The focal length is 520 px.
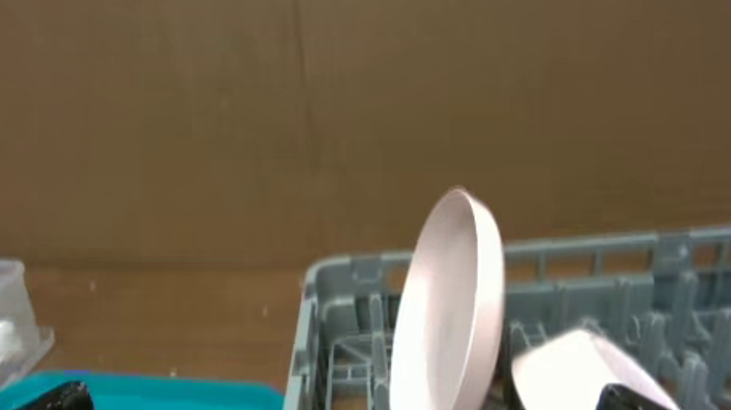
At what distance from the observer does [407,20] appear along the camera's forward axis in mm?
563

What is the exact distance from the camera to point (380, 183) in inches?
25.07

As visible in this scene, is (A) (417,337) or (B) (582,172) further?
(B) (582,172)

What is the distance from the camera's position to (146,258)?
723 millimetres

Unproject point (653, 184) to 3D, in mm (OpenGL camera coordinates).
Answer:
(325, 22, -602)

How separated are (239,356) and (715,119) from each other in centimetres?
56.3

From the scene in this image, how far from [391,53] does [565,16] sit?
0.592ft

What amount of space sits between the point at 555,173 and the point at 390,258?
0.242m

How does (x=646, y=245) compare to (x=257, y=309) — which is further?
(x=257, y=309)

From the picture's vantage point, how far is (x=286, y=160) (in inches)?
25.20

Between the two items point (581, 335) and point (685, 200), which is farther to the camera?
point (685, 200)

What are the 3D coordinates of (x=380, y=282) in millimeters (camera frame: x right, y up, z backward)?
(14, -75, -500)

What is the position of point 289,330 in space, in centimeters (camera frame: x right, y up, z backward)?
(-8.5, -14.0, -57.0)

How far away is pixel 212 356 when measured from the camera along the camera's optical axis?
536 mm

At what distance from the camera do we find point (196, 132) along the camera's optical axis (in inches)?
25.18

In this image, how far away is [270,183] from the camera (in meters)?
0.655

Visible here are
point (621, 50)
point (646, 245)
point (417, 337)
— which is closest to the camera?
point (417, 337)

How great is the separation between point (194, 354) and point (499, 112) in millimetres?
424

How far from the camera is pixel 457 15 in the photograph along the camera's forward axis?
1.822ft

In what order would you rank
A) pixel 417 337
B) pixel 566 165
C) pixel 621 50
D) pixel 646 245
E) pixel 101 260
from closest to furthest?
pixel 417 337 → pixel 646 245 → pixel 621 50 → pixel 566 165 → pixel 101 260

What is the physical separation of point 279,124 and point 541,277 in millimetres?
340

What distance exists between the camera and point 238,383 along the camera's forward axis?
0.466m

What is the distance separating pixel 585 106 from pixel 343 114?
266mm
